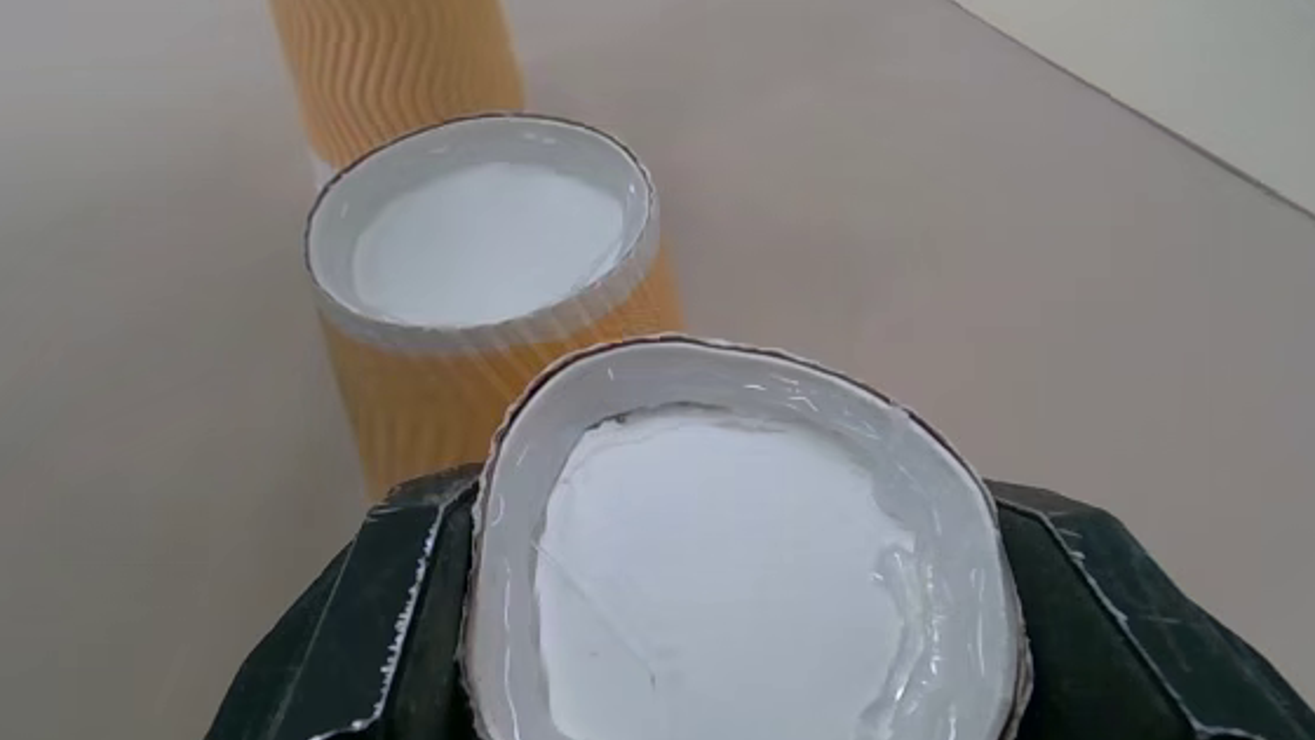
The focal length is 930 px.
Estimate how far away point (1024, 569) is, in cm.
7.8
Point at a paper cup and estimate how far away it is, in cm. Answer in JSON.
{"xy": [745, 642], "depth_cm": 7.6}
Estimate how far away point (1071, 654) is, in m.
0.069
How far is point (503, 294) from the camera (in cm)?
12.5
